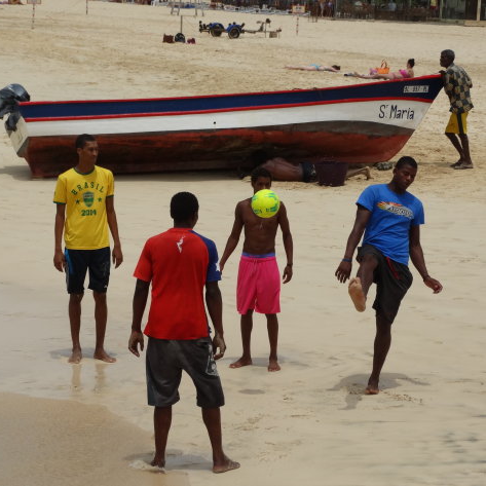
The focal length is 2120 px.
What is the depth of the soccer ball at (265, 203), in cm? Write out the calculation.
Endpoints: (250, 203), (280, 203)
Physical size: about 20.4 cm
Size in pixels = 280 - 250 = 30 px
Depth = focal length * physical size / size in pixels = 2120 * 20.4 / 30 = 1441.6 cm
